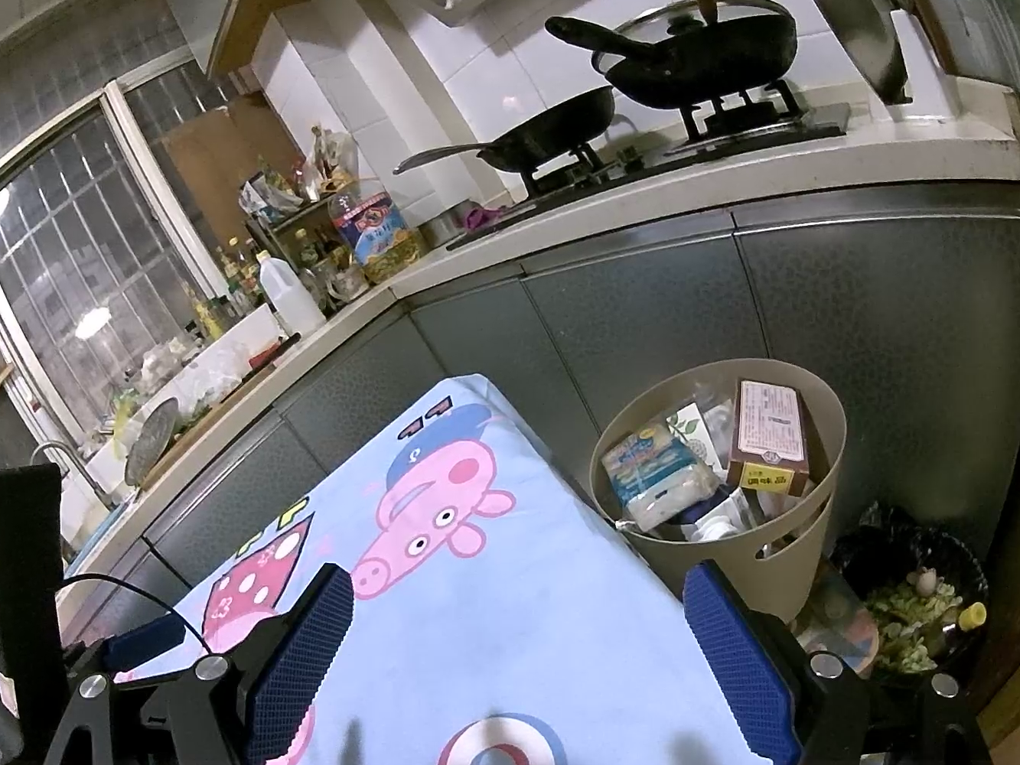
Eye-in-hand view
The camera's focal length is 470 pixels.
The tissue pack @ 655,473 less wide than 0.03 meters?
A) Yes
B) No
B)

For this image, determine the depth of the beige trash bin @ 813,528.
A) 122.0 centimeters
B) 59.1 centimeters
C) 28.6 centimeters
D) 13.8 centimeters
C)

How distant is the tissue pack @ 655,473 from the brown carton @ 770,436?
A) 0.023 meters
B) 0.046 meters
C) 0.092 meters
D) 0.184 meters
C)

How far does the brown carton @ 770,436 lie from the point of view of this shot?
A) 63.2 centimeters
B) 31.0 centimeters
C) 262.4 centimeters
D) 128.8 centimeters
B)

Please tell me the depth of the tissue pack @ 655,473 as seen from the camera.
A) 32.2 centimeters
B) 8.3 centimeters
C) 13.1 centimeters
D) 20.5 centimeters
A)

